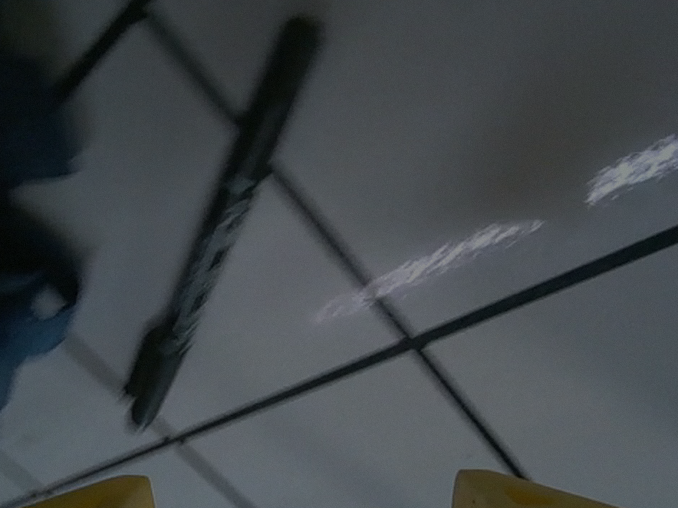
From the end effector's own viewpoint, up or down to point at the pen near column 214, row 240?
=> up
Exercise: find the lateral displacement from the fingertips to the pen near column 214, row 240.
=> left: 2 cm
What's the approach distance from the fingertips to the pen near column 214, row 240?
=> 6 cm
